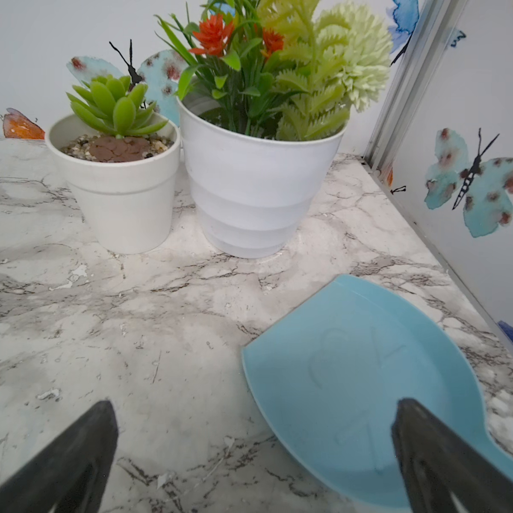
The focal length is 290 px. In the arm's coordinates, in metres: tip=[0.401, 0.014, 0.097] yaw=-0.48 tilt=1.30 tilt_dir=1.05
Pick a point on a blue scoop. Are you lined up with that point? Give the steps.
Blue scoop: at (355, 351)
Spot straight below the gripper: (227, 483)
Offset right in the image: about 0.090 m
Offset up in the image: about 0.075 m
Image right, in the arm's axes = (cos(yaw), sin(yaw)) = (cos(-0.48), sin(-0.48)) = (0.887, -0.462)
Image up, in the arm's axes = (-sin(yaw), cos(yaw)) = (0.462, 0.887)
Move = offset right * image right + offset up * image up = 0.090 * (0.887, -0.462) + 0.075 * (0.462, 0.887) = (0.114, 0.025) m
New position = tip + move = (0.401, 0.014) + (0.114, 0.025) = (0.515, 0.039) m
Distance to move = sqrt(0.114^2 + 0.025^2) = 0.117 m
Lined up (within 0.02 m)? 0.117 >= 0.02, so no
